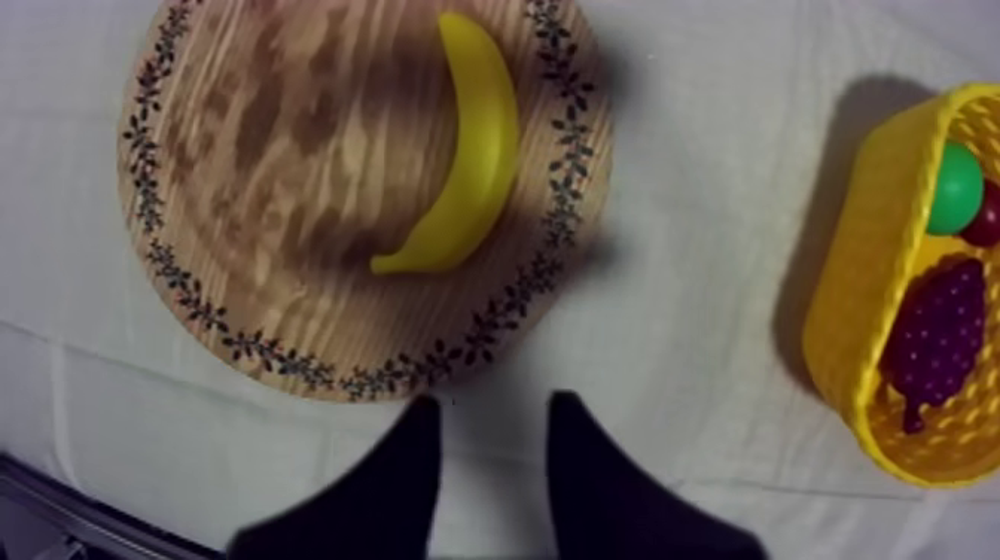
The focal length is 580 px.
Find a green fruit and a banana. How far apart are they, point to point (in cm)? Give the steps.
Green fruit: at (956, 204), depth ~ 26.4 cm
Banana: at (450, 233), depth ~ 29.0 cm
Gap across the image ~ 29.1 cm
Depth gap = 29.0 - 26.4 = 2.6 cm
Distance = sqrt(gap across the image**2 + depth gap**2) = sqrt(29.1**2 + 2.6**2) = 29.2 cm
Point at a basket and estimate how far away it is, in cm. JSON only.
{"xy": [883, 252], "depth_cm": 24.1}
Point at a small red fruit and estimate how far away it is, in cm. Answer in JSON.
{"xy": [981, 234], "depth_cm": 29.3}
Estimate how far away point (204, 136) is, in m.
0.31
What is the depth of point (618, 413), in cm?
34.2
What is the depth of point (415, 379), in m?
0.33
